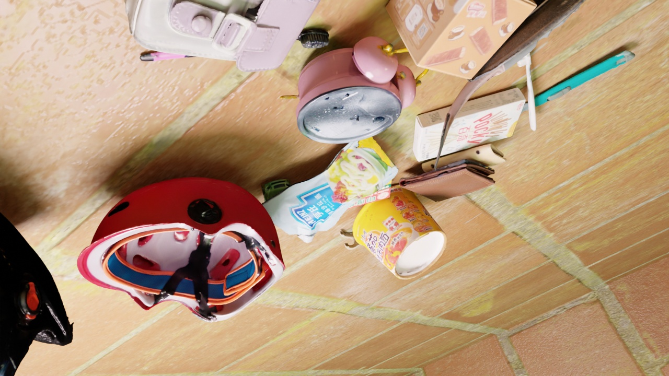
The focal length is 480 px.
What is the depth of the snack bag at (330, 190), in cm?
69.6
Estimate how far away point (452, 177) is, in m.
0.760
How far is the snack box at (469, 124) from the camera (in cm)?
70.7
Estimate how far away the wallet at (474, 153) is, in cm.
78.0
